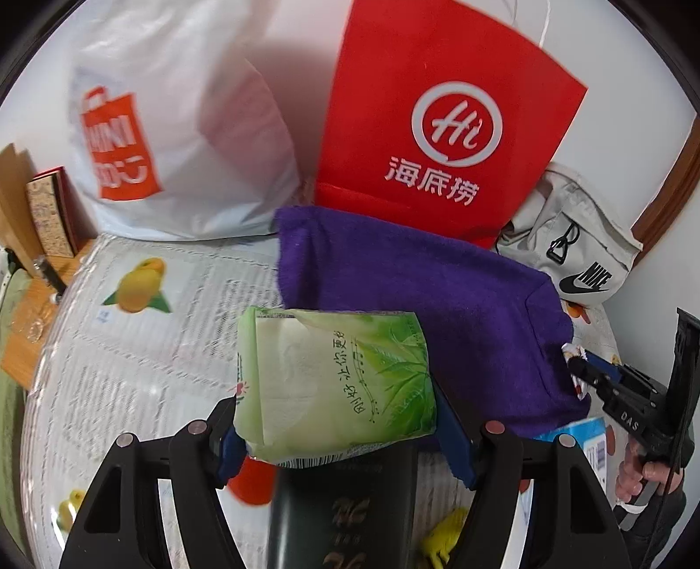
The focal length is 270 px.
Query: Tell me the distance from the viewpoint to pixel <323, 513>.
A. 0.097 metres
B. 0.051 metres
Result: A. 0.097 metres
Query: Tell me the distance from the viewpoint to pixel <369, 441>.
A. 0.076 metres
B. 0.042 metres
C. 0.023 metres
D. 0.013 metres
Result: A. 0.076 metres
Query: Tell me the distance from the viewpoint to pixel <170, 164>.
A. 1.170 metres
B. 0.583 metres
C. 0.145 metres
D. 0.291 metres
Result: C. 0.145 metres
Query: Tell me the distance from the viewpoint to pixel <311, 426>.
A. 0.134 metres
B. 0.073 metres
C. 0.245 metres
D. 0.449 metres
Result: B. 0.073 metres
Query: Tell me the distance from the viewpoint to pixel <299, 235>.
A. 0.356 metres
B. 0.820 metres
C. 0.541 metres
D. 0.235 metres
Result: D. 0.235 metres
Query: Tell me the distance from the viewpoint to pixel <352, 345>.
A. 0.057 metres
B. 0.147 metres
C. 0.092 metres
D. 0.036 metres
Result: C. 0.092 metres
